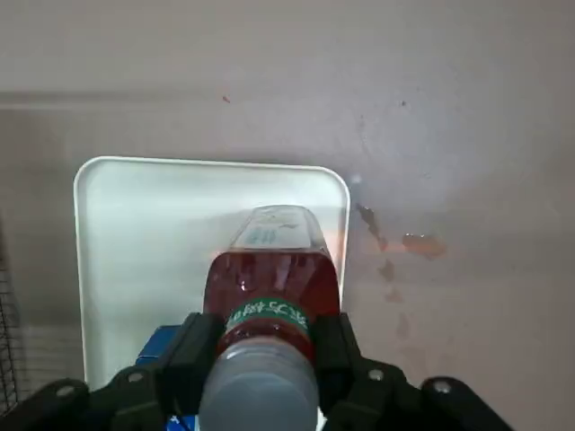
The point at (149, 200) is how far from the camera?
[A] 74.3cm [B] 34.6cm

[B] 34.6cm

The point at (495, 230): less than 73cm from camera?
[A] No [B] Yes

[B] Yes

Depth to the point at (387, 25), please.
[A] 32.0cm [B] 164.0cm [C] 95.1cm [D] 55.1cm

[A] 32.0cm

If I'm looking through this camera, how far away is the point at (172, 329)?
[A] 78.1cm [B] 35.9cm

[B] 35.9cm

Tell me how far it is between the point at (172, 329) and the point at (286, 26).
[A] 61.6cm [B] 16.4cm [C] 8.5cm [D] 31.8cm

[D] 31.8cm

